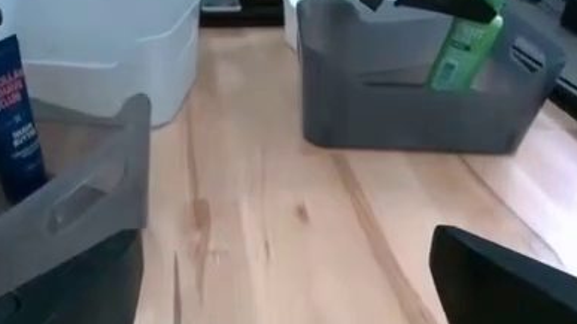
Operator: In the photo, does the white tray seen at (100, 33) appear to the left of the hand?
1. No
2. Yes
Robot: 2
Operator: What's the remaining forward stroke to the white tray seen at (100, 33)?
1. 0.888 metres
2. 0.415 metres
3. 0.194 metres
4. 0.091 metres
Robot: 2
